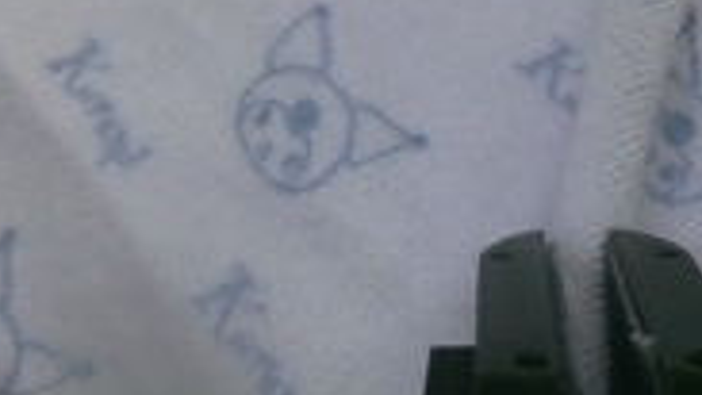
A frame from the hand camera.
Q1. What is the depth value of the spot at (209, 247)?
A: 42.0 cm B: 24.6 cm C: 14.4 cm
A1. C

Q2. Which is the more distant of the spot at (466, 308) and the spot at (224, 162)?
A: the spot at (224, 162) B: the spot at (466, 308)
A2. A

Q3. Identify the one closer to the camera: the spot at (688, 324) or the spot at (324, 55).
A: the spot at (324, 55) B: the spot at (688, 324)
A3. B

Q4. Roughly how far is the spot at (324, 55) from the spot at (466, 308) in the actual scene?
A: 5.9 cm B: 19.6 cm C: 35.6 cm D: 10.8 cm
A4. A

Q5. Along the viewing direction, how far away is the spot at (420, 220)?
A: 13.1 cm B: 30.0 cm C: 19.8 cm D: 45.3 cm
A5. A

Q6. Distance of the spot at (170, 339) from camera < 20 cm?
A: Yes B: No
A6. A

